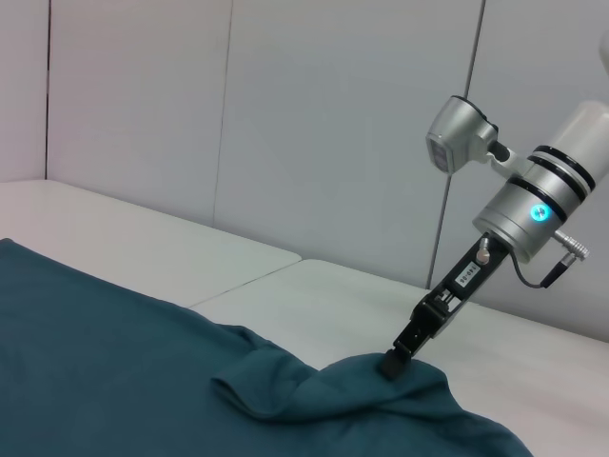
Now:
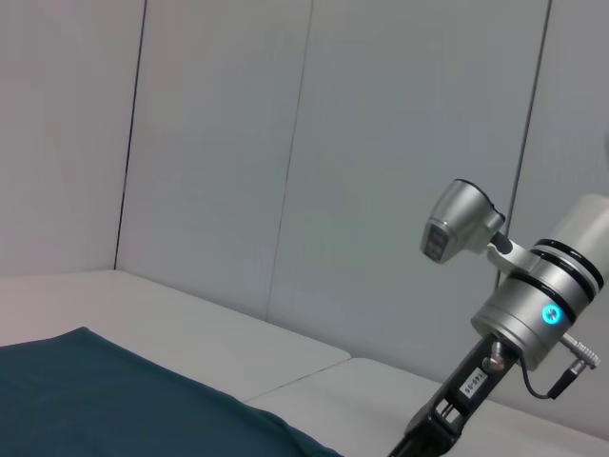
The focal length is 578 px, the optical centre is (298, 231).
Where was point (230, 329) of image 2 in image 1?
[174, 236]
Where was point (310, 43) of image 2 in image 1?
out of view
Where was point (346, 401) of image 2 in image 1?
[297, 302]
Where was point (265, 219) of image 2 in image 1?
[205, 117]
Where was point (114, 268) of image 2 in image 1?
[45, 178]
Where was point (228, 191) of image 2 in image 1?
[164, 87]
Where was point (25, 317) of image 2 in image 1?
out of view
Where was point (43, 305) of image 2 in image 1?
out of view
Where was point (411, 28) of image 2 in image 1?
out of view
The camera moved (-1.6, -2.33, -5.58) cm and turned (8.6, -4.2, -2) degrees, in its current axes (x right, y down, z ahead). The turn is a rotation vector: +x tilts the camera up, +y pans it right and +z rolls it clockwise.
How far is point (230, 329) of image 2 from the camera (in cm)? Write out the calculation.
In image 1: (174, 236)
Lens distortion: small
With the camera's turn undone = (174, 236) rotated by (-8.6, 4.2, 2) degrees = (215, 319)
Shift in x = 215 - 230 = -15 px
Pixels from centre = 215 - 298 = -83 px
Depth = (focal length * move right - pixels from centre * move ahead) / shift = (578 * (-1.6) - (-83) * (-5.58)) / (-15) = (-924.8 - 463.14) / (-15) = -1387.94 / (-15) = 92.5 cm
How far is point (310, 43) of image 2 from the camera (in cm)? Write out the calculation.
In image 1: out of view, so can't triangulate
Estimated depth: about 95.9 cm
